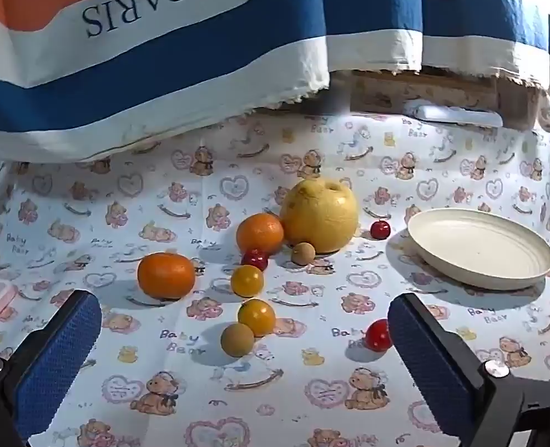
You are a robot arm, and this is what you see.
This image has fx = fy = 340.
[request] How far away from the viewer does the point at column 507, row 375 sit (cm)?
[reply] 6 cm
